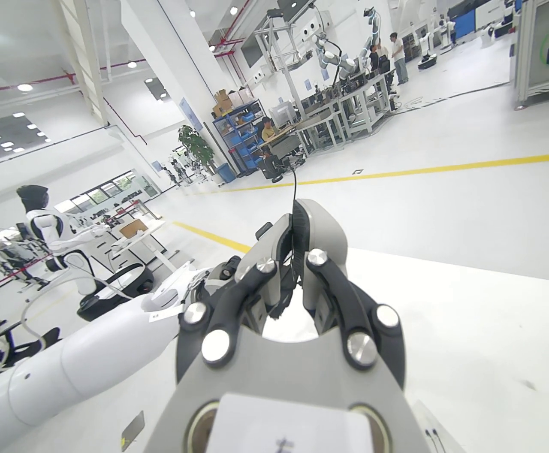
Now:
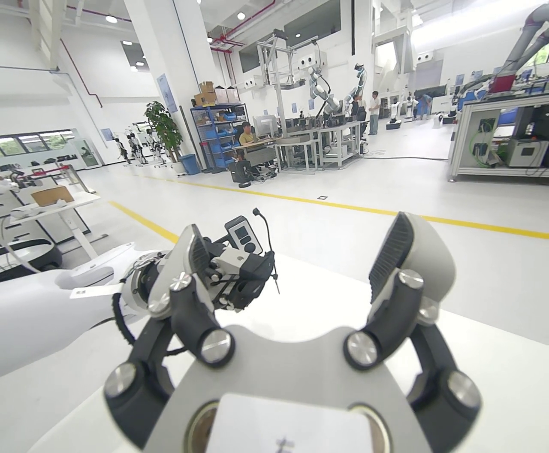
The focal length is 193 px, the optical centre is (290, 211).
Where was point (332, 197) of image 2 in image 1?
[368, 168]
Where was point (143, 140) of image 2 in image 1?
[183, 162]
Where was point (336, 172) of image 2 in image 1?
[368, 139]
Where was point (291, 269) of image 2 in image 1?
hidden
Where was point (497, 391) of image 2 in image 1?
out of view
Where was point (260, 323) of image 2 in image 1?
hidden
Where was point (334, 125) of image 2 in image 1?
[354, 88]
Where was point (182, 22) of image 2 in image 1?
[185, 42]
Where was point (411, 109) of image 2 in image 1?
[447, 35]
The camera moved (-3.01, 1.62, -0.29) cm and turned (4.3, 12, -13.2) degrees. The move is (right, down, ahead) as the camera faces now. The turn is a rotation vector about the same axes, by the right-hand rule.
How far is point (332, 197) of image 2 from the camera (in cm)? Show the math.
Match in image 1: (368, 168)
Lens distortion: small
Corrected for the turn = (368, 168) rotated by (-4.3, -12, 13.2) degrees = (329, 198)
Disparity in x = 329 - 332 = -3 px, too small to triangulate
Depth ~ 275.5 cm
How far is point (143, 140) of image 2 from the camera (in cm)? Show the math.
Match in image 1: (183, 162)
Lens distortion: small
Corrected for the turn = (183, 162) rotated by (-4.3, -12, 13.2) degrees = (141, 140)
Disparity in x = 141 - 143 = -2 px, too small to triangulate
Depth ~ 606.5 cm
